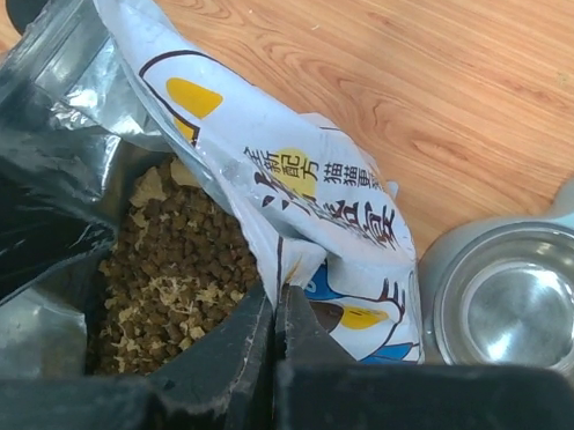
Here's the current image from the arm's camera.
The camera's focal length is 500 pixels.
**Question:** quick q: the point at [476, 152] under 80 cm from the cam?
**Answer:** Yes.

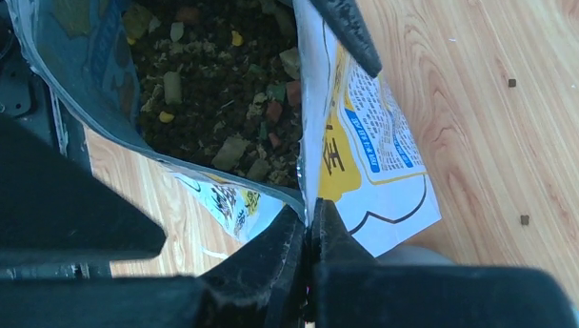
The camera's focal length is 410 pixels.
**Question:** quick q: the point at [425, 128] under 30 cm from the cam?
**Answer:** No.

